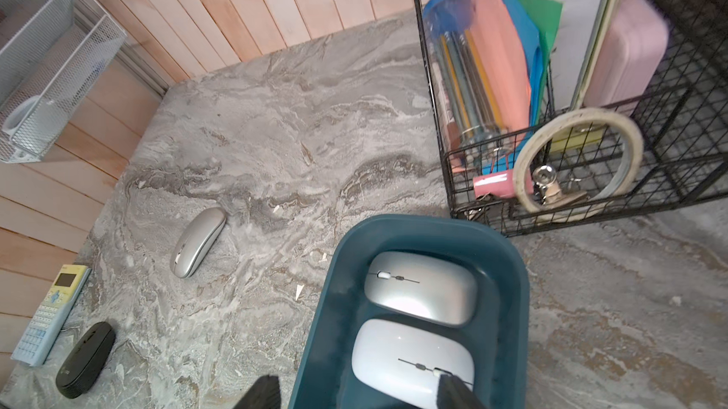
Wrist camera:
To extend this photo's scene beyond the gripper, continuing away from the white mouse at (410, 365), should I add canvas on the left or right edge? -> Left.
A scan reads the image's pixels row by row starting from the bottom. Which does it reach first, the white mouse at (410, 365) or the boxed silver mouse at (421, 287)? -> The white mouse.
